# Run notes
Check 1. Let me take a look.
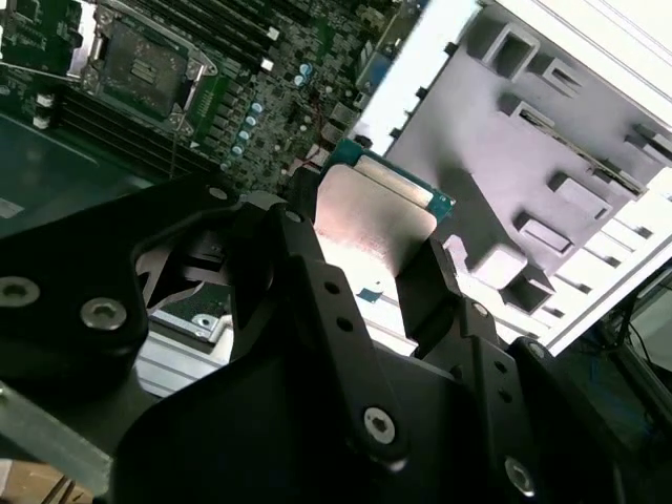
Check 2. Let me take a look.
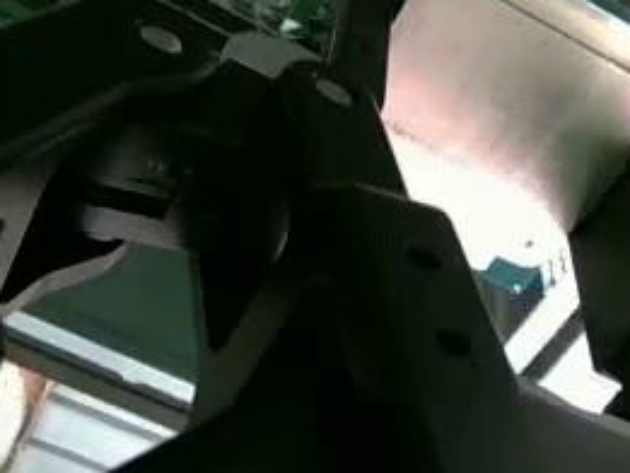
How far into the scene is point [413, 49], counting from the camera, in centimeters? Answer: 14.1 cm
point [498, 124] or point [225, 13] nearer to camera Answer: point [498, 124]
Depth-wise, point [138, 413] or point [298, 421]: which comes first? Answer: point [298, 421]
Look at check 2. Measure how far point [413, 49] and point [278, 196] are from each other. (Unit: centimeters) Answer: 4.5 cm
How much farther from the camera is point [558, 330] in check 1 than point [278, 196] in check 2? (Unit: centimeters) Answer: 37.0 cm
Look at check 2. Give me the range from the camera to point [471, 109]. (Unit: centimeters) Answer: 14.6 cm
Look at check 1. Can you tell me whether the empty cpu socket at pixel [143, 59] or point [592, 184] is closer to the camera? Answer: the empty cpu socket at pixel [143, 59]
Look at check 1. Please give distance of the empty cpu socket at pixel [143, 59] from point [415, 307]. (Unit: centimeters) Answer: 30.7 cm
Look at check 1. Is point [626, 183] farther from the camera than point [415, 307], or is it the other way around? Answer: point [626, 183]
